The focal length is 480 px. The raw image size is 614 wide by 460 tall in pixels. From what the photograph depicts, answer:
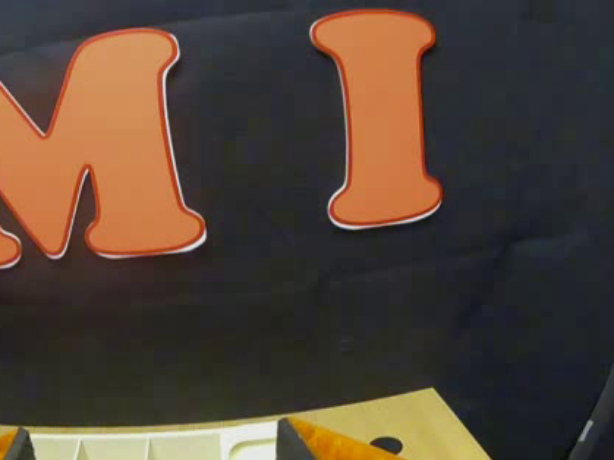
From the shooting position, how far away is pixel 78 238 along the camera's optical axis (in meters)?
0.515

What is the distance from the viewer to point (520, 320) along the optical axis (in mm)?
738

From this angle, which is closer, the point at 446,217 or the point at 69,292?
the point at 69,292

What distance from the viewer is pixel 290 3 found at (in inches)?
18.88

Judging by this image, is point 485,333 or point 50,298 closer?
point 50,298

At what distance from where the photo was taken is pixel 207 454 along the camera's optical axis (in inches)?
18.22

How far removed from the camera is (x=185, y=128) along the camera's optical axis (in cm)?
49.7

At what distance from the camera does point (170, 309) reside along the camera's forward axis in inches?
23.03

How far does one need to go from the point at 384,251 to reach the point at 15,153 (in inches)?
18.97

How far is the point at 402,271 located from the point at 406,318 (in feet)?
0.304

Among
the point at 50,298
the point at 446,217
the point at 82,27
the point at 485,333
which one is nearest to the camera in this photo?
the point at 82,27

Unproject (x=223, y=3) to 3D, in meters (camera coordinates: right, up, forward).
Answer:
(-0.072, 0.283, 0.463)

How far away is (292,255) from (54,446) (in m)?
0.386

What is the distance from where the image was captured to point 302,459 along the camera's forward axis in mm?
135

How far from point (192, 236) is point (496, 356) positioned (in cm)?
58.4

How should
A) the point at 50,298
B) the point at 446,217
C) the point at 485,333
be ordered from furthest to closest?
the point at 485,333 > the point at 446,217 > the point at 50,298

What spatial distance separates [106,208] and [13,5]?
30.4 cm

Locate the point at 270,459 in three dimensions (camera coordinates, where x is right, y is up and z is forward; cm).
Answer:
(-1.9, -26.2, 43.0)

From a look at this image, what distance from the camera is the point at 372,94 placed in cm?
53.2

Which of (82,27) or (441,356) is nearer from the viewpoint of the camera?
(82,27)

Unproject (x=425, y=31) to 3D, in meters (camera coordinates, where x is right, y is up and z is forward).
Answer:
(0.166, 0.264, 0.521)

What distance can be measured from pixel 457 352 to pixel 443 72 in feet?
1.595

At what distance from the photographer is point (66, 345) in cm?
58.1
